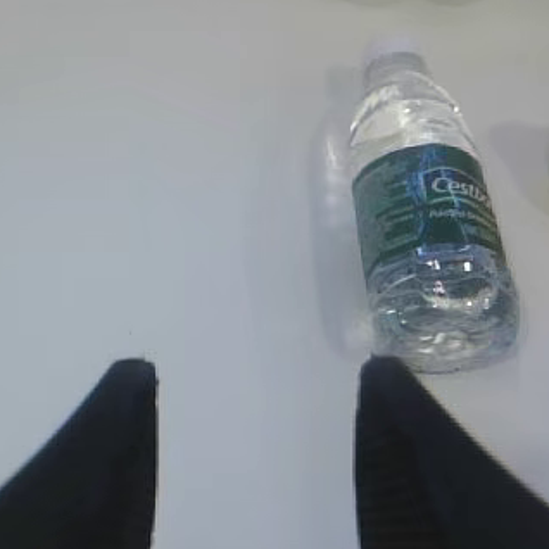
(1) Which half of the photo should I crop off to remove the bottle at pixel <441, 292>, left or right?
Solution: right
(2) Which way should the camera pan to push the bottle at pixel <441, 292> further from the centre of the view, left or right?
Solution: left
